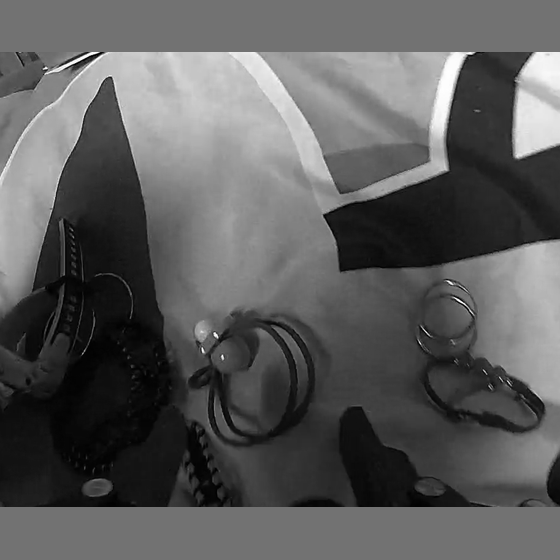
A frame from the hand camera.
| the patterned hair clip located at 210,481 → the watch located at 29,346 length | 14.2 centimeters. |
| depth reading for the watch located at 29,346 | 19.1 centimeters. |
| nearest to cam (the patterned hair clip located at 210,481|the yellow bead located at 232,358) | The patterned hair clip. |
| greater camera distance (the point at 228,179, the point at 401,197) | The point at 228,179. |
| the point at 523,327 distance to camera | 14.2 centimeters. |
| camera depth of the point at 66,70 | 26.1 centimeters. |
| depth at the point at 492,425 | 12.3 centimeters. |
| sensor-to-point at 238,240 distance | 19.6 centimeters. |
